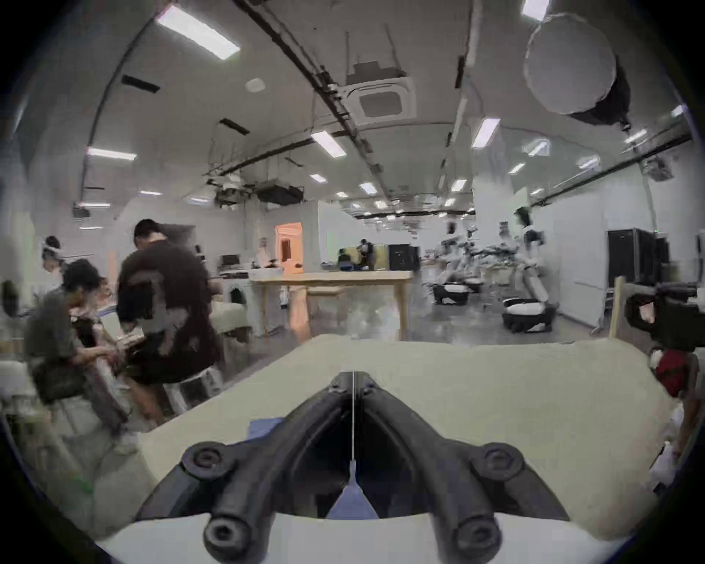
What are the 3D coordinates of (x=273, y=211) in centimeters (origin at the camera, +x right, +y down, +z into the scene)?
(-311.3, -279.5, 751.4)

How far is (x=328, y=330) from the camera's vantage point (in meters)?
2.715

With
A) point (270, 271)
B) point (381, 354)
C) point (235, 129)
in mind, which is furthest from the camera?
point (235, 129)

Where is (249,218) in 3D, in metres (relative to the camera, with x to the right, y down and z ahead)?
(-3.870, -2.433, 7.014)

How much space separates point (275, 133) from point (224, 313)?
6.150m

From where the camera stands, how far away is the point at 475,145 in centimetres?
340.1

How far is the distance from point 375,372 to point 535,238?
7.755 feet

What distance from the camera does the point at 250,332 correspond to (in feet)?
5.832

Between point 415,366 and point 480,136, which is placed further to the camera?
point 480,136

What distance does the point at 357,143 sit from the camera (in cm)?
411.6

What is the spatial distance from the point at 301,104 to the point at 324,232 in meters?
4.301

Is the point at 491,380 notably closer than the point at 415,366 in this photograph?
Yes

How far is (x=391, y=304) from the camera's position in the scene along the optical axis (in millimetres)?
4105

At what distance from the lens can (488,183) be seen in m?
4.638

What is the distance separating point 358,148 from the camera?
14.240 ft

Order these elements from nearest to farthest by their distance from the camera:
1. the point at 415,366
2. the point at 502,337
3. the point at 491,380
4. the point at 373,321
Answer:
the point at 491,380
the point at 415,366
the point at 502,337
the point at 373,321

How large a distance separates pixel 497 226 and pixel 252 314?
603.6cm

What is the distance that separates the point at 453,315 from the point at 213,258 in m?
7.031

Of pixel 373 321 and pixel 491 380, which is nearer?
pixel 491 380

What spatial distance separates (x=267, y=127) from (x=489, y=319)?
7152mm

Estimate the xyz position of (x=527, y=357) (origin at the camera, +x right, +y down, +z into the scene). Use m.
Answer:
(0.828, 0.351, 0.718)

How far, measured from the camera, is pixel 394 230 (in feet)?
27.355

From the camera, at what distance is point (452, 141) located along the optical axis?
14.728 feet
